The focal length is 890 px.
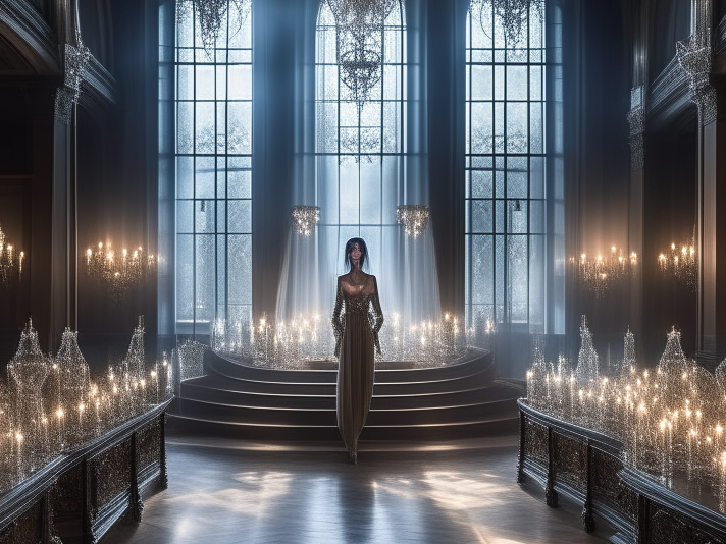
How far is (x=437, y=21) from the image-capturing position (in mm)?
19715

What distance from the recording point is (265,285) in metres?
19.3

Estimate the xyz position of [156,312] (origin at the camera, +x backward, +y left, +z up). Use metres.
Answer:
(-19.18, 4.46, -0.87)

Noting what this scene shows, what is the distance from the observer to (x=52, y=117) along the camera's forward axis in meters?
14.8

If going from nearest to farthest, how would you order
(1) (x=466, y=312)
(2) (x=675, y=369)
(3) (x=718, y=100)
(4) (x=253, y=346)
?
1. (2) (x=675, y=369)
2. (3) (x=718, y=100)
3. (4) (x=253, y=346)
4. (1) (x=466, y=312)

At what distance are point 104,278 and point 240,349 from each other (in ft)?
11.1

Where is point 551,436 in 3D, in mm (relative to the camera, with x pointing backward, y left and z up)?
(-8631, -1850, -1619)

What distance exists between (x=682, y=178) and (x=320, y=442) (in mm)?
10055

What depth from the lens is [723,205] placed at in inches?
534

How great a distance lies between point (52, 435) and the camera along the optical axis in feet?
22.5

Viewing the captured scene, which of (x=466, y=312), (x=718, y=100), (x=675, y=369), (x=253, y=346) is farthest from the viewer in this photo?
(x=466, y=312)

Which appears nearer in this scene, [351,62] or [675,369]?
[675,369]

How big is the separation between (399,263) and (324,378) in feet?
18.7

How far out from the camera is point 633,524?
6564 mm

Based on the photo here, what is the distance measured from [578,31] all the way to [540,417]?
13032 mm

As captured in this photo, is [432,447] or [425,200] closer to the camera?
[432,447]

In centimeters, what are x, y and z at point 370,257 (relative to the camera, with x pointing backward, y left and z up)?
(-1989, -18, 33)

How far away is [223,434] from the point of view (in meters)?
13.1

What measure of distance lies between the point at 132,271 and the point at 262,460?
327 inches

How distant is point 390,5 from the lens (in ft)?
36.2

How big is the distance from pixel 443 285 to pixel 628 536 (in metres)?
12.8

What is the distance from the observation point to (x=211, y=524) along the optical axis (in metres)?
7.72

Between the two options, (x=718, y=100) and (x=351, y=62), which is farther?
(x=351, y=62)
